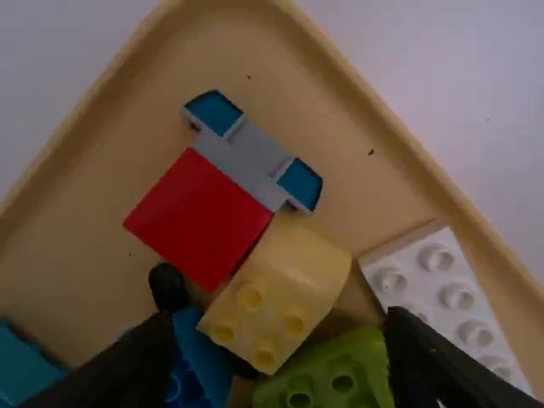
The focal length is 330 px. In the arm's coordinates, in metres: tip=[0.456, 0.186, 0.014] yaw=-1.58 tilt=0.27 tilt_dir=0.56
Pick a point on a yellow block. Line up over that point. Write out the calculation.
Yellow block: at (284, 284)
Spot straight below the gripper: (286, 306)
Error right in the picture ≈ 0.000 m
Error up in the picture ≈ 0.008 m
Picture right, in the arm's axes = (cos(yaw), sin(yaw)) = (cos(-1.58), sin(-1.58)) = (-0.009, -1.000)
Picture up, in the arm's axes = (-sin(yaw), cos(yaw)) = (1.000, -0.009)
Move = error right × picture right + error up × picture up = 0.000 × (-0.009, -1.000) + 0.008 × (1.000, -0.009) = (0.008, 0.000) m
New position = tip + move = (0.456, 0.186) + (0.008, 0.000) = (0.464, 0.186) m
Distance to move = √(0.008² + 0.000²) = 0.008 m
Lined up already (within 0.02 m)? 0.008 < 0.02, so yes
